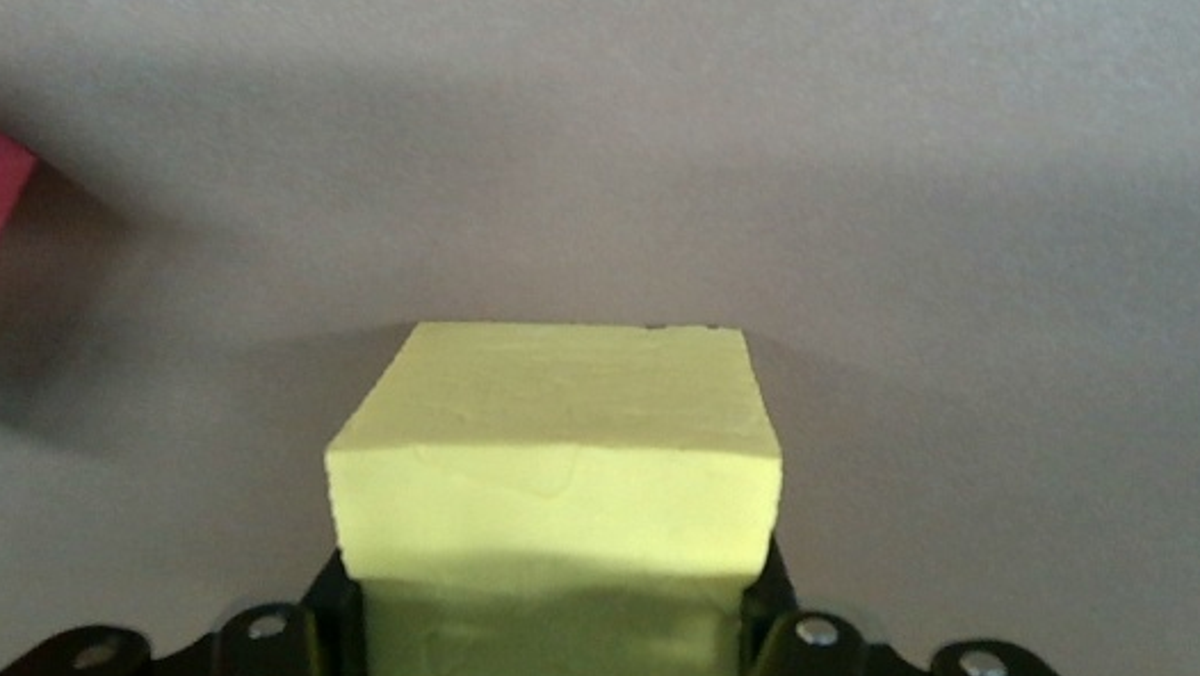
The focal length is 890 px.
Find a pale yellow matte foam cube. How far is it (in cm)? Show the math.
Location: (555, 494)
Edge pixels: (343, 551), (765, 551)
Apparent span = 765 - 343 = 422 px
True span ≈ 6.0 cm
Depth = focal length * true span / apparent span = 890 * 6.0 / 422 = 12.7 cm
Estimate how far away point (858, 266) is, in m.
0.172
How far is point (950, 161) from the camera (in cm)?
16.7
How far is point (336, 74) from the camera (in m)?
0.165
